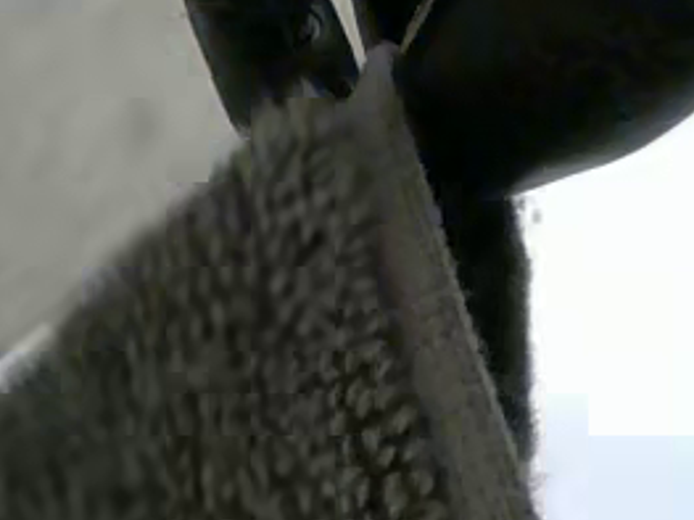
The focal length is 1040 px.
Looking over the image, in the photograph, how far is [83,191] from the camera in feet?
2.202

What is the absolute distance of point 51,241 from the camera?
66.0 centimetres

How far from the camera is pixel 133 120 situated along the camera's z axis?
0.691 metres

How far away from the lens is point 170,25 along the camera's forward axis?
70.6 cm

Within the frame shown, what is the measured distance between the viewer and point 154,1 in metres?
0.698
